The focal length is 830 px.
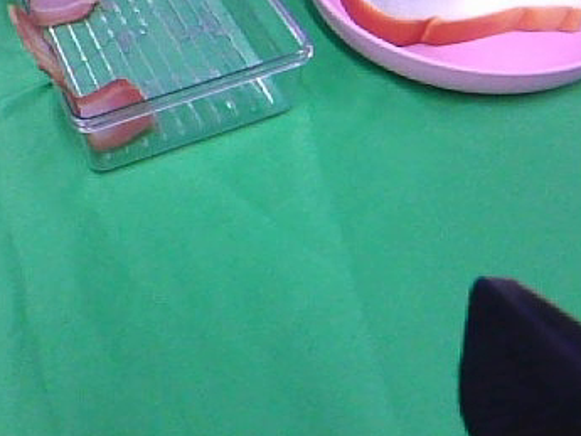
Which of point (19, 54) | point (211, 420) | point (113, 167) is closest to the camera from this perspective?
point (211, 420)

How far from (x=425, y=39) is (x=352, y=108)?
65 mm

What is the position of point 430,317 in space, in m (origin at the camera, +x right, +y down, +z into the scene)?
(0.064, 0.045, 0.406)

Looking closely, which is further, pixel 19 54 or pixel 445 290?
pixel 19 54

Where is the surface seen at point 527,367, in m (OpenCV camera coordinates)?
(0.028, 0.018, 0.107)

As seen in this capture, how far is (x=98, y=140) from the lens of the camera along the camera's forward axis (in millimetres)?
424

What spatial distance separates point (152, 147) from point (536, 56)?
233mm

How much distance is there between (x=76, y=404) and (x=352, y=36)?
25.4cm

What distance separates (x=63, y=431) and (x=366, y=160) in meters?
0.207

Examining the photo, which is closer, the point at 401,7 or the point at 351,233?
the point at 351,233

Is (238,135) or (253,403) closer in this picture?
(253,403)

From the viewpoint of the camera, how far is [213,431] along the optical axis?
1.203 ft

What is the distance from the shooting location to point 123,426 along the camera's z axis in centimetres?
36.4

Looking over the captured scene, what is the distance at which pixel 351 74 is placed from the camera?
490mm

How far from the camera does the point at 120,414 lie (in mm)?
367

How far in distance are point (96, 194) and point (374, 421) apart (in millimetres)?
175

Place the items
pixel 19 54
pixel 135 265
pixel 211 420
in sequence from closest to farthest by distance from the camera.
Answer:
pixel 211 420 → pixel 135 265 → pixel 19 54

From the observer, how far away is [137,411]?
368 mm

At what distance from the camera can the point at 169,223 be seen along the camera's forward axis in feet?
1.385

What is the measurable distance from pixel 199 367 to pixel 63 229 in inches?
3.97

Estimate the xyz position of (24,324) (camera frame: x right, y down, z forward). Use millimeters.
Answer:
(-124, 50, 385)

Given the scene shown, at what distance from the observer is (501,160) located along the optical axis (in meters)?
0.462

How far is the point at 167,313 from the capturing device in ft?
1.294
